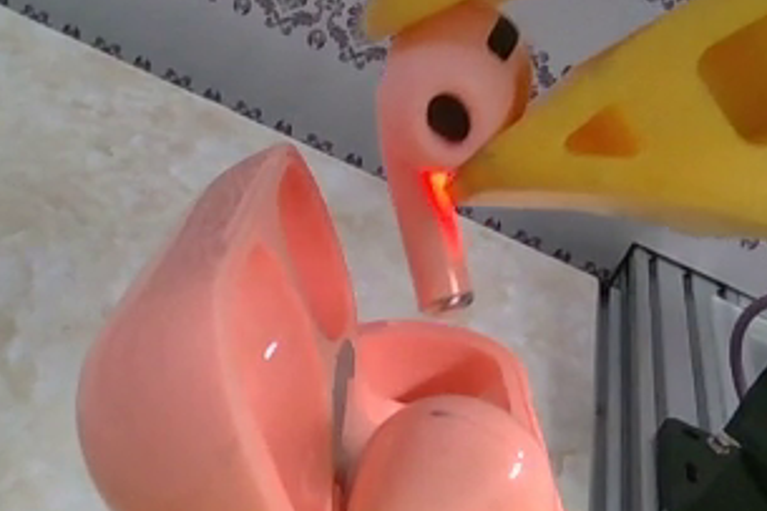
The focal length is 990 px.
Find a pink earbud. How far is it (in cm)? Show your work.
Pixel: (458, 74)
Edges: (407, 254), (477, 4)
Size in the image = √((477 − 407)² + (254 − 4)²) = 260 px
Actual size ≈ 2.6 cm
Depth = focal length × actual size ÷ size in the image = 990 × 2.6 ÷ 260 = 9.9 cm
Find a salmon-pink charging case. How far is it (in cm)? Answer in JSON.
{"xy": [240, 388], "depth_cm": 6.1}
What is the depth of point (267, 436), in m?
0.063
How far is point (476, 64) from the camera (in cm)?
9.1
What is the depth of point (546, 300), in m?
0.645
